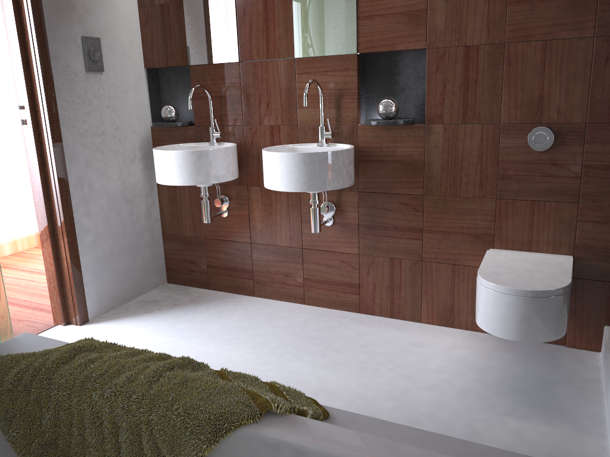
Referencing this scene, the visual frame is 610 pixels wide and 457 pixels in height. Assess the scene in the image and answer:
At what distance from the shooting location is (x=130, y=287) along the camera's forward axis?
2.98 meters

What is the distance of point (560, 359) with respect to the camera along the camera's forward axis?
2.19 meters

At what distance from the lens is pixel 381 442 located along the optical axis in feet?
3.14

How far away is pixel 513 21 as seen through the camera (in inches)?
82.1

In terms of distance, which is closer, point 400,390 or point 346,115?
point 400,390

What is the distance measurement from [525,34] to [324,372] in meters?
1.56

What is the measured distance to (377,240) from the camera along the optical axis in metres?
2.57

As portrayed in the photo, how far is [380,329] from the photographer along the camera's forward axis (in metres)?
2.52

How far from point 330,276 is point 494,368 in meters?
0.93

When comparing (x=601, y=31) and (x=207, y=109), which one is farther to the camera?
(x=207, y=109)

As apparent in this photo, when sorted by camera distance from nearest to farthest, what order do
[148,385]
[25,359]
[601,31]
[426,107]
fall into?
[148,385] → [25,359] → [601,31] → [426,107]

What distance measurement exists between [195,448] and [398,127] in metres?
1.75

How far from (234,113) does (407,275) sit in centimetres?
121

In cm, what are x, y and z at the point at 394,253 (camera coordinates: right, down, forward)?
(43, 12, 254)

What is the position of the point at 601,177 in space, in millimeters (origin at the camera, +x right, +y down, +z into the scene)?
(1164, -200, 2070)

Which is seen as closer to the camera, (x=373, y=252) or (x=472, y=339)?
(x=472, y=339)

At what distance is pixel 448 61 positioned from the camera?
223 cm

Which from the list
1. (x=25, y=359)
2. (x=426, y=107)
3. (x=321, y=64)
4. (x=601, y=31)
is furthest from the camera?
(x=321, y=64)

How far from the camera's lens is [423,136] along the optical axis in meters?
2.35

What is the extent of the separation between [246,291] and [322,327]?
61 centimetres

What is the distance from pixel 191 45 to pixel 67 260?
1.27 meters

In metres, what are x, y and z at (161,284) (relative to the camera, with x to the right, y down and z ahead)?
(-0.87, 0.34, 3.21)

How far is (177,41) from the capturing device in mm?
2805
